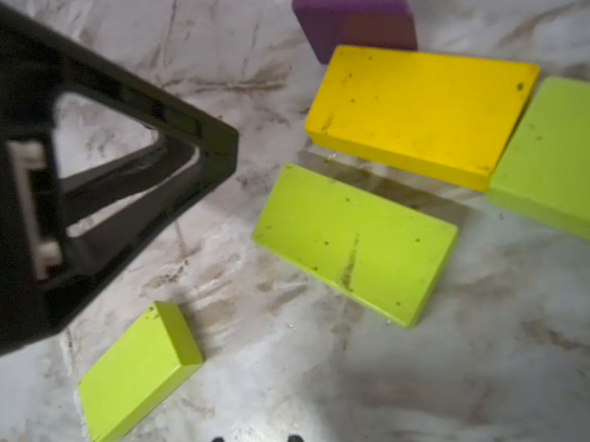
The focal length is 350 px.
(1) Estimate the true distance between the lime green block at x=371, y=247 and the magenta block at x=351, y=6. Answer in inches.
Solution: 2.7 in
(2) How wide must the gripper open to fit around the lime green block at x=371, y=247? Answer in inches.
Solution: 1.1 in
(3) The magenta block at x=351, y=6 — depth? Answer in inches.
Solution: 4.1 in
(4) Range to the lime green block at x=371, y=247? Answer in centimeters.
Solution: 10.3 cm
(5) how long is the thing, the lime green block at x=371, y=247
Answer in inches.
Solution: 2.3 in
